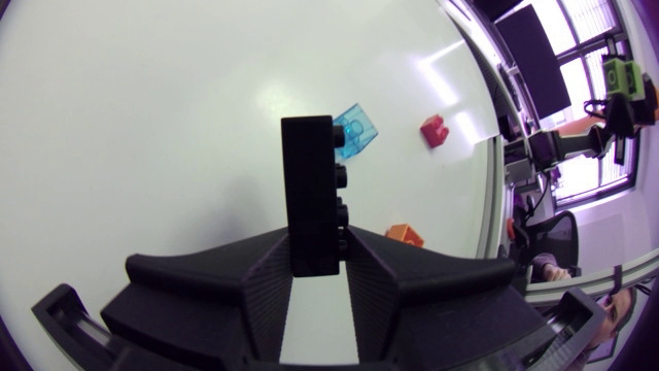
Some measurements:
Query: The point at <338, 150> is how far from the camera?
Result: 18.9 centimeters
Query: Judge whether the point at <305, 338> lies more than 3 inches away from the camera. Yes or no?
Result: yes
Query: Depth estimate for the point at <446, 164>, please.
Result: 28.9 centimeters
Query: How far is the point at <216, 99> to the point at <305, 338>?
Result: 18.4 centimeters
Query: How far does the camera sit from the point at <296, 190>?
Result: 9.8 centimeters
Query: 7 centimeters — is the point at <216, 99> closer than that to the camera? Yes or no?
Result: no
